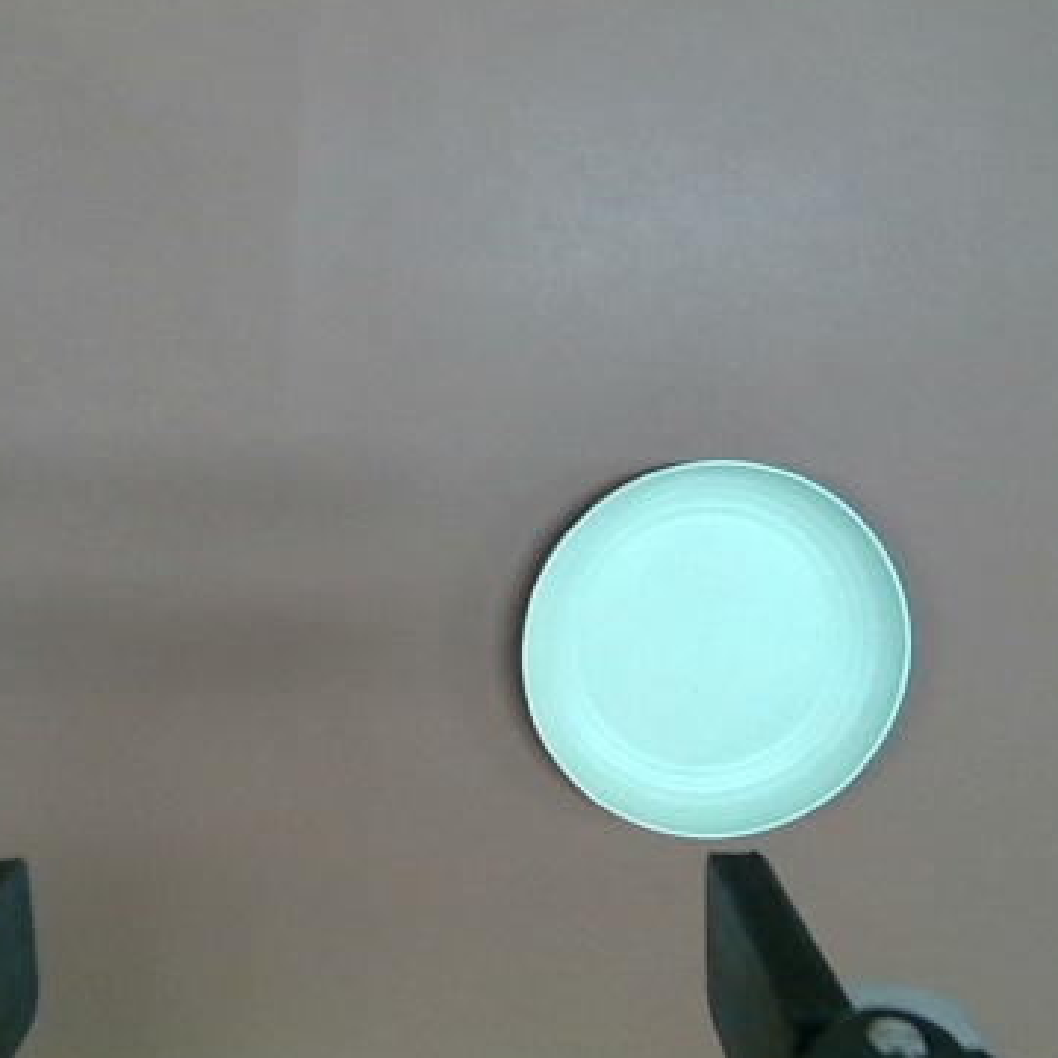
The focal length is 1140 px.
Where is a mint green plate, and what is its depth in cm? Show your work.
Pixel: (717, 620)
Edge pixels: (523, 649), (909, 649)
Span in the image = 909 - 523 = 386 px
Real span ≈ 22.2 cm
Distance = focal length * real span / span in the image = 1140 * 22.2 / 386 = 65.6 cm
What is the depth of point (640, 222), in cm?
64.5
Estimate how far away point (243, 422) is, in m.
0.66
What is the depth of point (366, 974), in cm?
70.6
